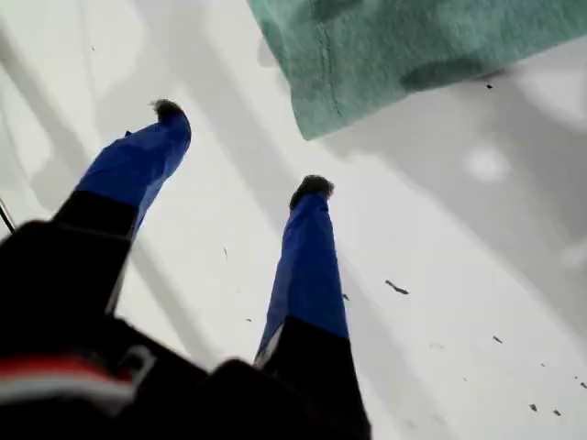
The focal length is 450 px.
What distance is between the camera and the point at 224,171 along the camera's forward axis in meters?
0.24

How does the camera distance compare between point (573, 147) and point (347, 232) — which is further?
point (347, 232)

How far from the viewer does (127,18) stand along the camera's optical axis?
0.740 ft

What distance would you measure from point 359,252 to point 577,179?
0.10 m

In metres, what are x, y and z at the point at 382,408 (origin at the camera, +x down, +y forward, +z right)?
(0.111, 0.266, 0.055)

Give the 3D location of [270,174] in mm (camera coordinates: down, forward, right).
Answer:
(-23, 223, -10)

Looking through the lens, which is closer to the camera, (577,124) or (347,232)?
(577,124)

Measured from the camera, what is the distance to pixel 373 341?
24.3cm

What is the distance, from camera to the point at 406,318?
22.3 centimetres

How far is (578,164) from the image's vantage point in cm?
15.0

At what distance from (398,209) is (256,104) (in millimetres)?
80

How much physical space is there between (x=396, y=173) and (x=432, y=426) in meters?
0.15

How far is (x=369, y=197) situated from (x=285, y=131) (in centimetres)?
4.8

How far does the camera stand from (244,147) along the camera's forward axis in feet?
0.73

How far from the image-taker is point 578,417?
0.20 metres

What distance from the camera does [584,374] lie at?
18.5 cm

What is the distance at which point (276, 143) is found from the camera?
0.21 meters

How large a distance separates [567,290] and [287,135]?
12.9 cm

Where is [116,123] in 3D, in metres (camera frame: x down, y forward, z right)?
(-0.058, 0.269, -0.103)
